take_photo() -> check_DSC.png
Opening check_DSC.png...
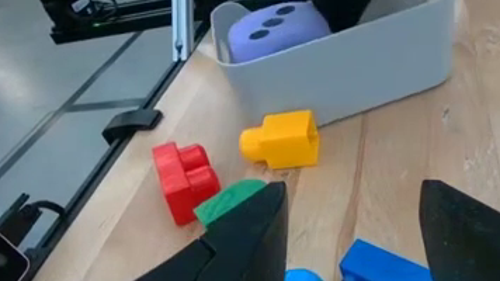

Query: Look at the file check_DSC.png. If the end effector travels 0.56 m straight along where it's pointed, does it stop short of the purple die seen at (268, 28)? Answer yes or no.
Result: No
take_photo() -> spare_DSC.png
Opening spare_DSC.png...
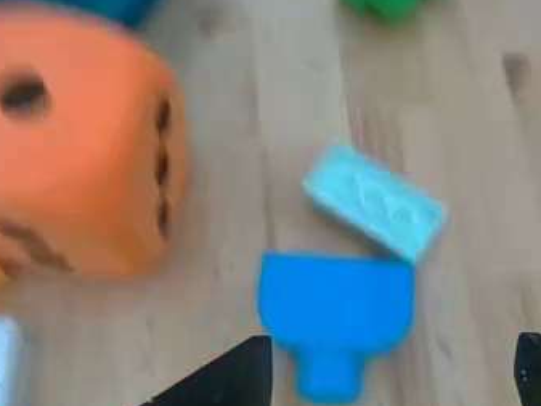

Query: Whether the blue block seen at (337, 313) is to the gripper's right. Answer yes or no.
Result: No
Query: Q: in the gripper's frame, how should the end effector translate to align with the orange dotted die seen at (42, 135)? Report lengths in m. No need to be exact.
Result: 0.11 m left, then 0.04 m up
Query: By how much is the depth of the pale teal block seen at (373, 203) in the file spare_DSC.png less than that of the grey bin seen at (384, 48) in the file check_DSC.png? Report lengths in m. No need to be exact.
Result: 0.09 m
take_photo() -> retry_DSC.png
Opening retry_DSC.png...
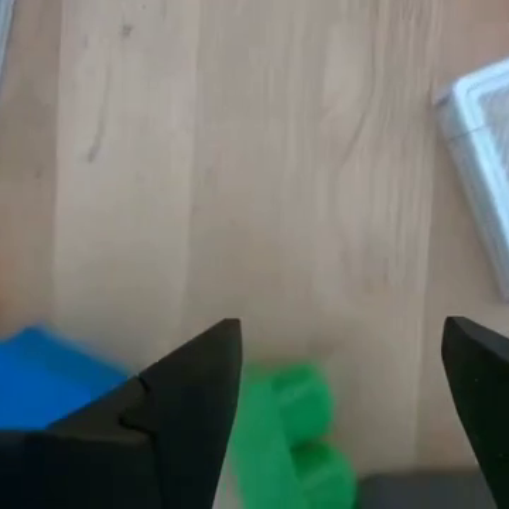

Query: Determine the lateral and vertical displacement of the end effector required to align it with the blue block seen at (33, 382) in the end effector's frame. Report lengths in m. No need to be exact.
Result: 0.09 m left, then 0.03 m down
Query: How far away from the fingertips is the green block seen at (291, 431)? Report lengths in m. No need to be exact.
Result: 0.06 m
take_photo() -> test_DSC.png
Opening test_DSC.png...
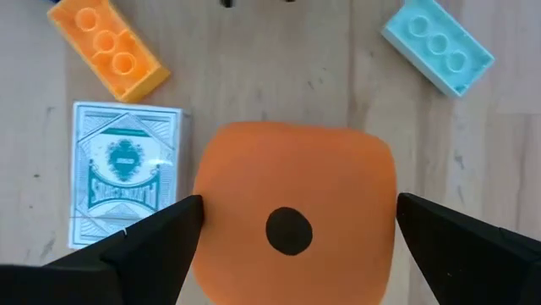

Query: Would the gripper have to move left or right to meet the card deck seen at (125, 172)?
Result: Left
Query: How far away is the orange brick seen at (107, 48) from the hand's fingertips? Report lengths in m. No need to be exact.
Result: 0.14 m
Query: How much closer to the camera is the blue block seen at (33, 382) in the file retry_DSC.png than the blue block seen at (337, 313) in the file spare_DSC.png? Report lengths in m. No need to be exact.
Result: 0.08 m
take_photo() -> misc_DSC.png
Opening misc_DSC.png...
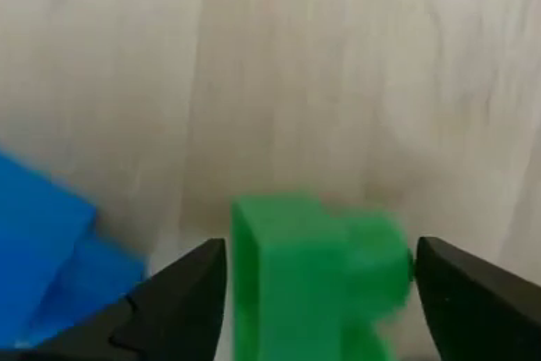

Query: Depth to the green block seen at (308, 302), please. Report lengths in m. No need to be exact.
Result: 0.09 m
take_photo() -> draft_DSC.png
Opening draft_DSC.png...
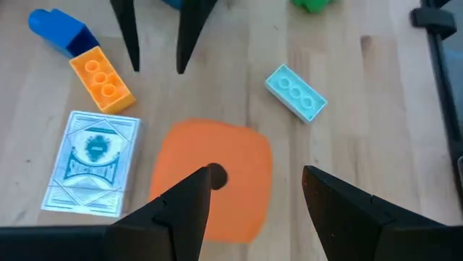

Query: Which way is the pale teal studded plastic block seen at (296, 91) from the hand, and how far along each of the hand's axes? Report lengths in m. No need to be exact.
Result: 0.06 m right, then 0.01 m up, then 0.16 m forward
